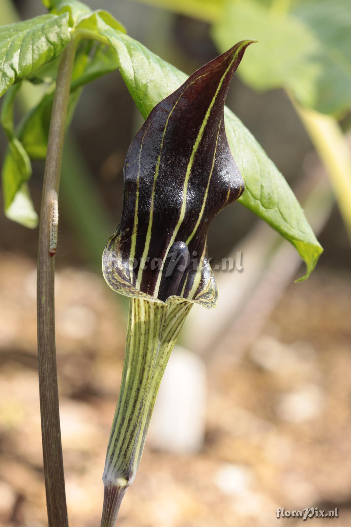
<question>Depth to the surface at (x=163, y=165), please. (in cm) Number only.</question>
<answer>16.7</answer>
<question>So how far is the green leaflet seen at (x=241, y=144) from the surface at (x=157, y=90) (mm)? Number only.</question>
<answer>26</answer>
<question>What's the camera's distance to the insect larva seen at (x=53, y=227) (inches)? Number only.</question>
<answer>6.4</answer>
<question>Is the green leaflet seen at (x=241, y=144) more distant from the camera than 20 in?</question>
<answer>No</answer>
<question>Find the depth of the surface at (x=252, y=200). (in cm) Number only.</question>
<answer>17.5</answer>
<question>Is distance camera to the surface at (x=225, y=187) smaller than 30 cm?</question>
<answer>Yes</answer>
